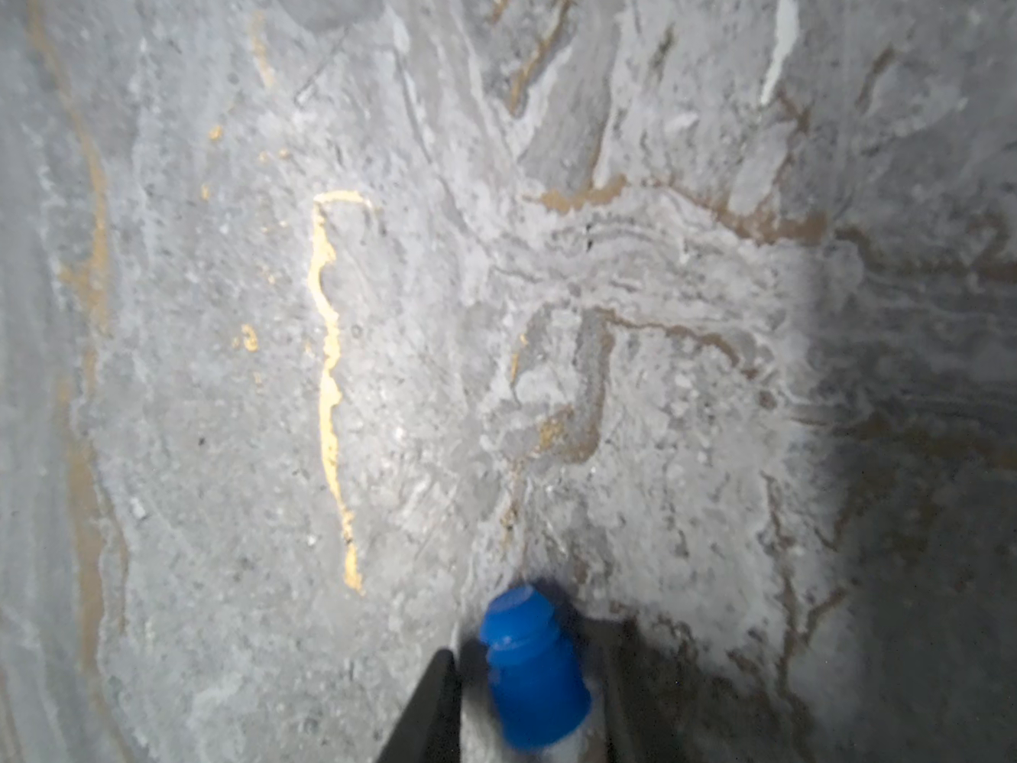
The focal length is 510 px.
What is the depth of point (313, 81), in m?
0.086
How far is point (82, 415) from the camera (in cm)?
10.0
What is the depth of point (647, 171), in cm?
8.3
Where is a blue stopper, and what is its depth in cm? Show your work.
Position in the image: (542, 698)
Opposite edges: (489, 681), (574, 652)
Size in the image = √((574 − 489)² + (681 − 652)²) = 90 px
Physical size ≈ 1.5 cm
Distance = focal length × physical size / size in the image = 510 × 1.5 / 90 = 8.5 cm
